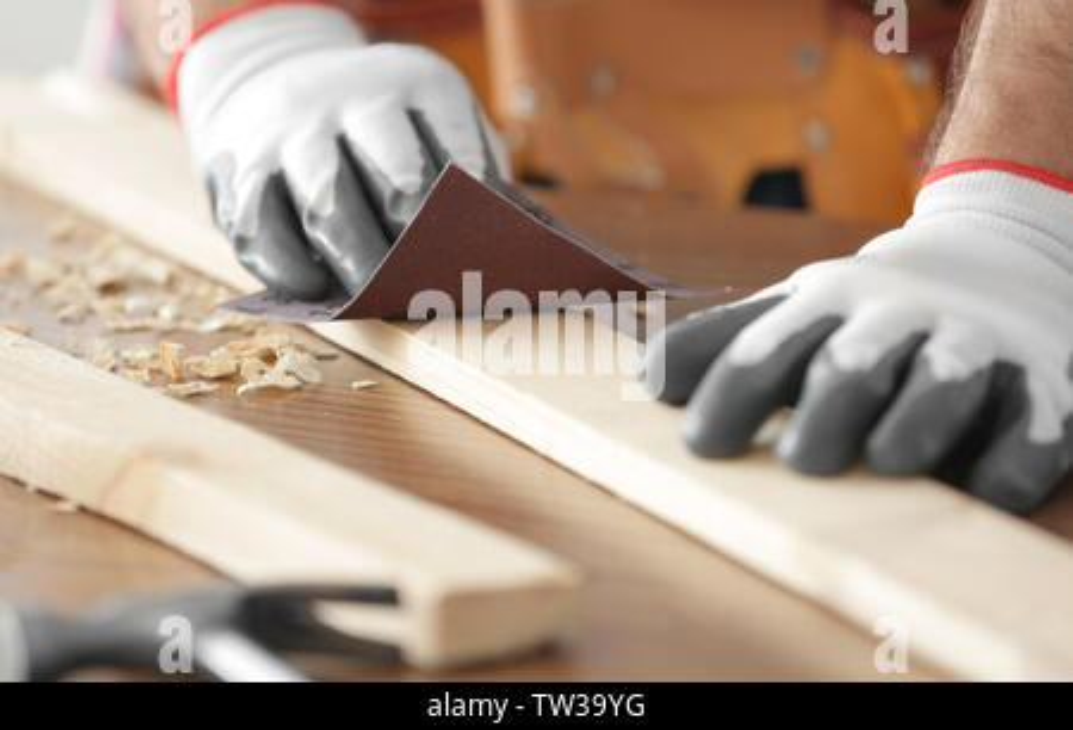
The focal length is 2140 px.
The brown sandpaper nearer to the lens than the spot at (611, 566)?
(1) Yes
(2) No
2
How far is the spot at (289, 404) from me, looking through this camera?
(1) 4 inches
(2) 16 inches
(3) 35 inches
(4) 8 inches
3
How far is the spot at (118, 311) to the brown sandpaper at (470, 246)?
(1) 4 inches
(2) 1 inch
(3) 2 inches
(4) 8 inches
4
Depth of the spot at (1038, 175) from the viewer?
(1) 35 inches
(2) 49 inches
1
